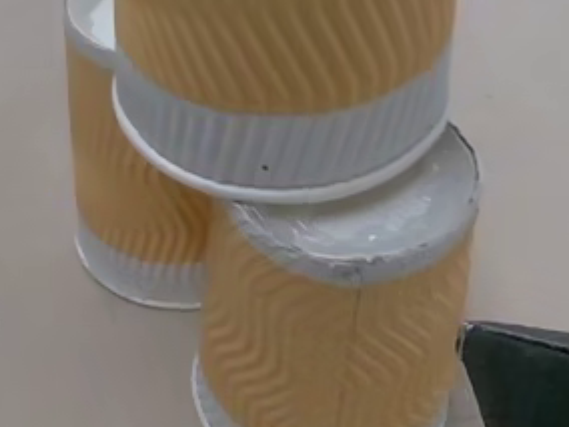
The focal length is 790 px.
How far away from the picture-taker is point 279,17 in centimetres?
13.2

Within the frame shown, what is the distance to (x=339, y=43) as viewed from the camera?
136 millimetres

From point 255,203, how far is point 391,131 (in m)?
0.029

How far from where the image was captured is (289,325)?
0.162 m

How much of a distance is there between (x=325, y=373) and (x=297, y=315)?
0.057 ft

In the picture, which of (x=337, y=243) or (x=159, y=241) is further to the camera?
(x=159, y=241)

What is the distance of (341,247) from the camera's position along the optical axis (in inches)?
5.92

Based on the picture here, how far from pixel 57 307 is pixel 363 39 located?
14.9 centimetres

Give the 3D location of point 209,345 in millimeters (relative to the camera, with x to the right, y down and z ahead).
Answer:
(-19, 33, 193)

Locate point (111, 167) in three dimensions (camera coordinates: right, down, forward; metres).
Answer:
(-0.047, -0.012, 0.211)

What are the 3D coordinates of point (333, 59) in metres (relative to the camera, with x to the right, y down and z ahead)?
(0.008, -0.026, 0.138)

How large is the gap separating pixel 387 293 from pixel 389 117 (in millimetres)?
33

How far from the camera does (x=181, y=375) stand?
0.230m

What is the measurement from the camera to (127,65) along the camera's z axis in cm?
15.8

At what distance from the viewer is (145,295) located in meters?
0.242

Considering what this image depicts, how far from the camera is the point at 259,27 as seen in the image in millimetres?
134

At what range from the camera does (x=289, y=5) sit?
0.131m

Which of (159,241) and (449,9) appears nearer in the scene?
(449,9)

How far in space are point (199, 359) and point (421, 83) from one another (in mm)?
98
